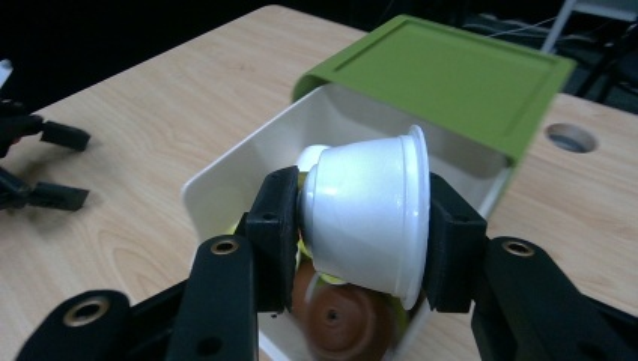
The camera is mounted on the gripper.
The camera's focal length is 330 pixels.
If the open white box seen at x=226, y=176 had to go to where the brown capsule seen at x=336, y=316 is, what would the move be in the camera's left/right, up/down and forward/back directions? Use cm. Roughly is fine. Right 6cm / down 7cm / back 4cm.
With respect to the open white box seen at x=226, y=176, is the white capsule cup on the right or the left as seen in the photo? Right.
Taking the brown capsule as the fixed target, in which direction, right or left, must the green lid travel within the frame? Left.
